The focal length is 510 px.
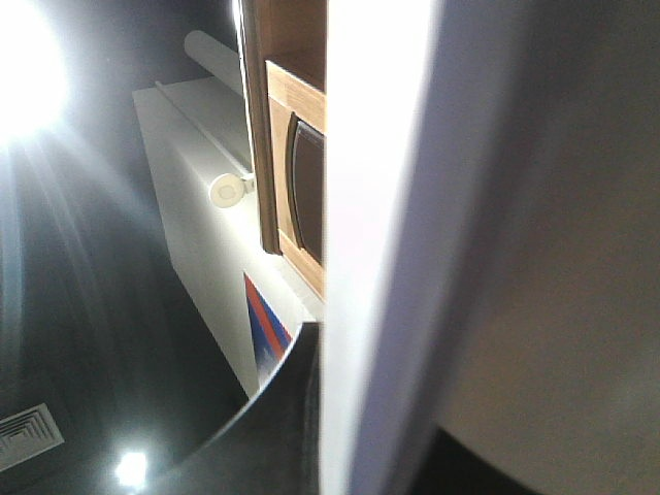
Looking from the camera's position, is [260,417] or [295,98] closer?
[260,417]

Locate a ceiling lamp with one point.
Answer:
[21, 72]

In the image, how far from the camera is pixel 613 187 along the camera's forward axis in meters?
0.232

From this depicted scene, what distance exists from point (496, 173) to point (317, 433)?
0.057 m

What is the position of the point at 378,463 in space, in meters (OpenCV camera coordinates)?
(0.006, 0.031, 0.068)

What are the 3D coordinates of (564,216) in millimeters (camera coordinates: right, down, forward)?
(102, -7, 222)

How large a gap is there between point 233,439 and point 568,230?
202 millimetres

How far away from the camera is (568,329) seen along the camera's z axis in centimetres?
25.3

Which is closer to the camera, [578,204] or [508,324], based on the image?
[578,204]

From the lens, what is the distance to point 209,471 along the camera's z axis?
6.1 cm

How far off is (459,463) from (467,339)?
107 millimetres

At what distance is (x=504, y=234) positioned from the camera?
0.136 m

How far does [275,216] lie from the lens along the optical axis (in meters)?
1.003

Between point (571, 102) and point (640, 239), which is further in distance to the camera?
point (640, 239)

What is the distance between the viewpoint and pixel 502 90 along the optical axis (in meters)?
0.074

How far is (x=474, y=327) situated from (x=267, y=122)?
2.432 feet

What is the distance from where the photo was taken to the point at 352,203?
0.064m

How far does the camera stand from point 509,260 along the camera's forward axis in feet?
0.610
